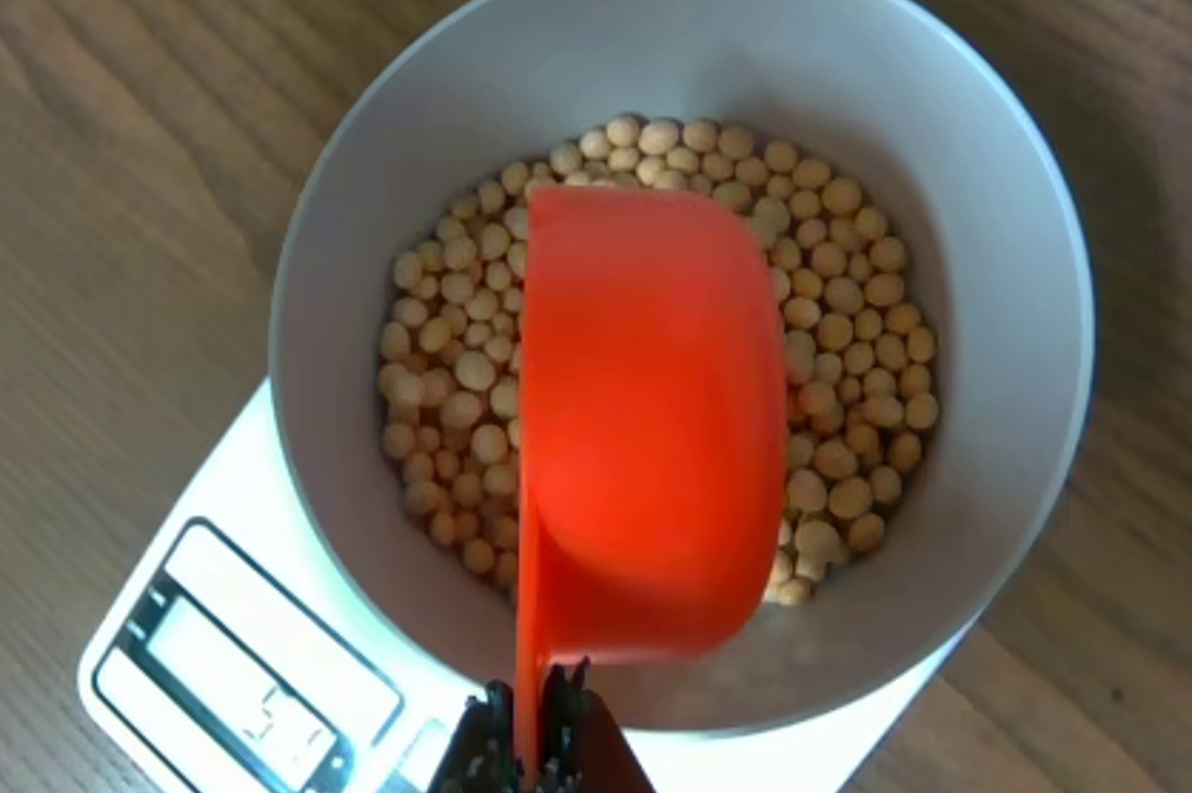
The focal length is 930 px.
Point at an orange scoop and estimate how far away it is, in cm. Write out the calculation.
Pixel: (651, 329)
Endpoints: (647, 660), (659, 192)
Size in the image = √((659 - 647)² + (660 - 192)²) = 468 px
Real size ≈ 5.4 cm
Distance from the camera = focal length · real size / size in the image = 930 · 5.4 / 468 = 10.7 cm
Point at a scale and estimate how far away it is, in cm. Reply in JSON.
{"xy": [266, 694], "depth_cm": 21.3}
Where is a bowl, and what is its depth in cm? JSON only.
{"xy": [671, 29], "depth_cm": 15.3}
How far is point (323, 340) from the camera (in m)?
0.158
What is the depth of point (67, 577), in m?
0.249
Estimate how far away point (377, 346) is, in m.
0.174
